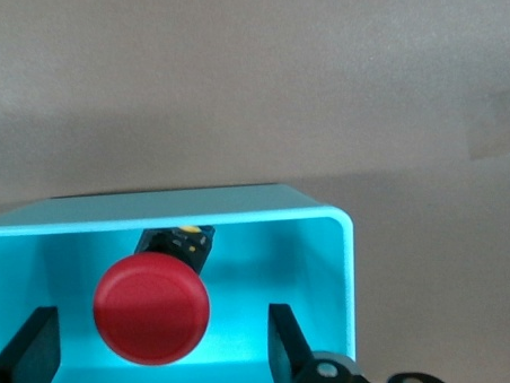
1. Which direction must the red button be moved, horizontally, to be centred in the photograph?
right
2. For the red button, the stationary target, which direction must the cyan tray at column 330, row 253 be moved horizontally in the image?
left
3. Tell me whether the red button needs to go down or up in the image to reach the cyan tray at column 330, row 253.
up
